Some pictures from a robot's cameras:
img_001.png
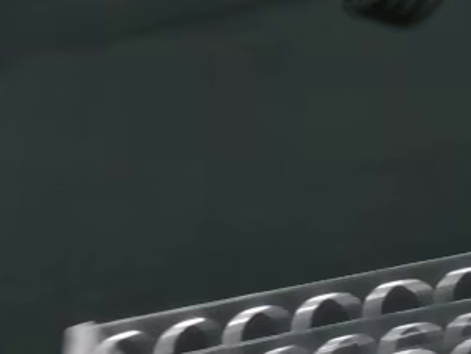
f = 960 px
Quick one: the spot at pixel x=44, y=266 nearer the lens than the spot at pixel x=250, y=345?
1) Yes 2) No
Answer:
2) No
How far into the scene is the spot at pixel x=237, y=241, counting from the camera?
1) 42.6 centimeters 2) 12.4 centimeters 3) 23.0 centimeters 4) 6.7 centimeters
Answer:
1) 42.6 centimeters
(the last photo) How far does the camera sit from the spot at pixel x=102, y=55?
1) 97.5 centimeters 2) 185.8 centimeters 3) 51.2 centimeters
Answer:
3) 51.2 centimeters
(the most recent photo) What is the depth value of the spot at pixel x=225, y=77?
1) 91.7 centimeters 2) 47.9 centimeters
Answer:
2) 47.9 centimeters
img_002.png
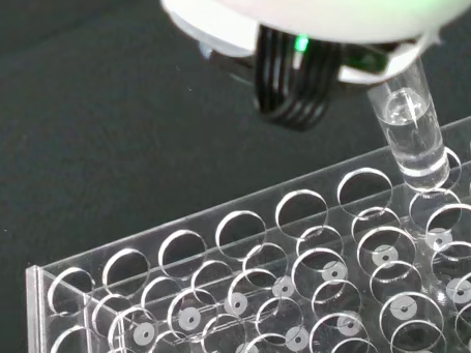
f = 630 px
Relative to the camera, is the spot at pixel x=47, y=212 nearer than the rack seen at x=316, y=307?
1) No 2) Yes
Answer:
1) No
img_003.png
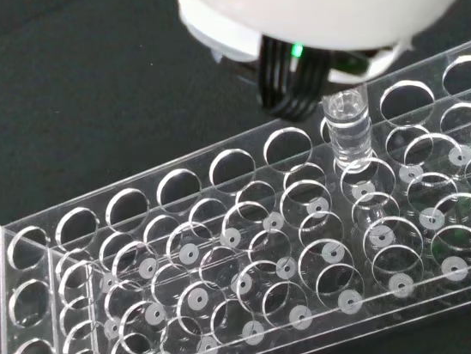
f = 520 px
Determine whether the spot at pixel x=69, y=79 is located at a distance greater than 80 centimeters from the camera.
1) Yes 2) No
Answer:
2) No
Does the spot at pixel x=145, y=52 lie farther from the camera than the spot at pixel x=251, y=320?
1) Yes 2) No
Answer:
1) Yes
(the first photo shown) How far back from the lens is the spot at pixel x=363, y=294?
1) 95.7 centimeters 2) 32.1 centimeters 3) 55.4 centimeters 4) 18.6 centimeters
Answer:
2) 32.1 centimeters
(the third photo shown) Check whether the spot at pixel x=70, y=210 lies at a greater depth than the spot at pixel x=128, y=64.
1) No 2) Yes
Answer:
1) No
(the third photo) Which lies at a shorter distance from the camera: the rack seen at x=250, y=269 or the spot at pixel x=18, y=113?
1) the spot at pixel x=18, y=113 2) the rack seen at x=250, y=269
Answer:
2) the rack seen at x=250, y=269
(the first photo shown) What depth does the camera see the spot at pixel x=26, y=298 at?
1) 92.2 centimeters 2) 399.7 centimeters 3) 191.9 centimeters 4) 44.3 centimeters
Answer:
4) 44.3 centimeters
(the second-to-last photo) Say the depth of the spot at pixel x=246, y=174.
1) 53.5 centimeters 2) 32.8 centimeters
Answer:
2) 32.8 centimeters
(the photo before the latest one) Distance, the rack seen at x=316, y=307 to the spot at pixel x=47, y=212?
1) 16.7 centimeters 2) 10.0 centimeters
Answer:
1) 16.7 centimeters
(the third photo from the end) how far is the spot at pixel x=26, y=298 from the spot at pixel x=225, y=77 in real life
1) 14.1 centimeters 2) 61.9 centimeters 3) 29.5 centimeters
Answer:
1) 14.1 centimeters
